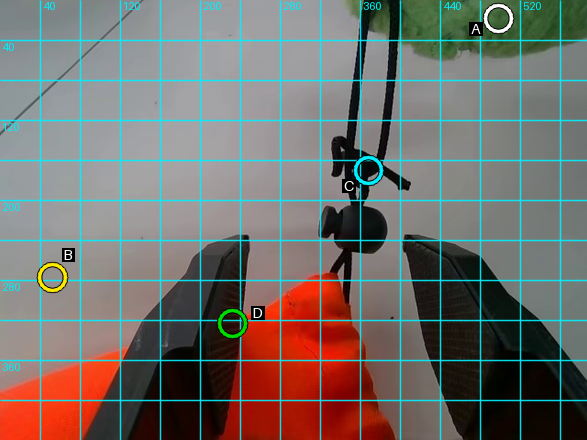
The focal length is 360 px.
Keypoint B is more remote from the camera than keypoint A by 5.8 cm.
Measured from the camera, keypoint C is 10.7 cm away.
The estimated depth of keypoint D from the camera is 8.1 cm.
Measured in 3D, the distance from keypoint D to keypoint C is 5.8 cm.
